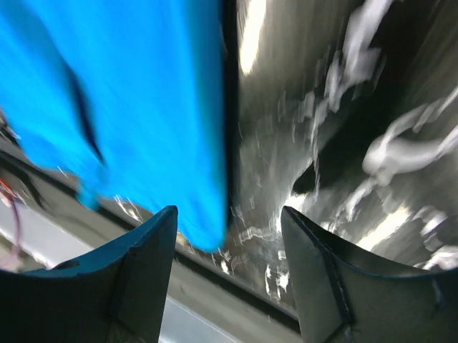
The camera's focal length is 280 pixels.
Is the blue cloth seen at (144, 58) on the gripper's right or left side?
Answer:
Left
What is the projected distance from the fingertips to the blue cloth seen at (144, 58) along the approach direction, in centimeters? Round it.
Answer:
4 cm
